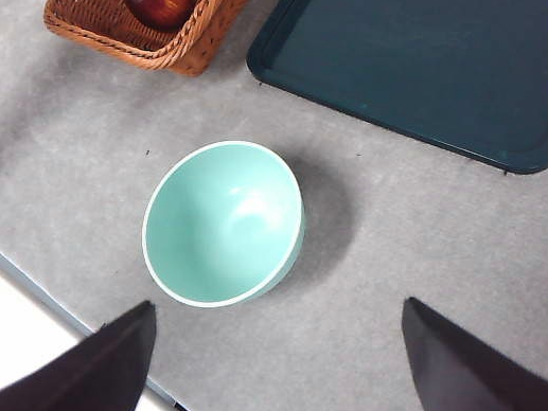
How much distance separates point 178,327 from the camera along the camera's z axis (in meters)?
0.371

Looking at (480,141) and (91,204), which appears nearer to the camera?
(480,141)

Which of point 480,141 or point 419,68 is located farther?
point 419,68

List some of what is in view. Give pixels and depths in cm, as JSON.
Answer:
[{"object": "teal bowl", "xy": [225, 222], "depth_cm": 37.9}, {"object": "dark flat tray", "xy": [440, 48], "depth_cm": 37.1}]

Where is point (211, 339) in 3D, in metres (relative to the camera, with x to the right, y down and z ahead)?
(-0.047, 0.100, 0.358)

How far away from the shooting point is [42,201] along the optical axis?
0.466m

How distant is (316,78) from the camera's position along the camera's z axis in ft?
1.319

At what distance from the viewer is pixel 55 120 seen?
19.68 inches

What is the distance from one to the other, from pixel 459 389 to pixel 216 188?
295 mm

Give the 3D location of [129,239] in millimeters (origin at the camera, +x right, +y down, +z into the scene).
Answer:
(-125, 30, 416)

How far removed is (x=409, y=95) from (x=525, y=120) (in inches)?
3.24

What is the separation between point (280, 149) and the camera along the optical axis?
1.295 feet

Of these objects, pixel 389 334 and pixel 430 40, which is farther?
pixel 430 40

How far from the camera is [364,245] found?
0.342 meters

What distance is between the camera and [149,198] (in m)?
0.424

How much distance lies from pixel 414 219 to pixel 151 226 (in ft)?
0.604

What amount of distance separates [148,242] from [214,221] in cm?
6.5

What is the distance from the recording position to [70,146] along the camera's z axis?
1.570ft
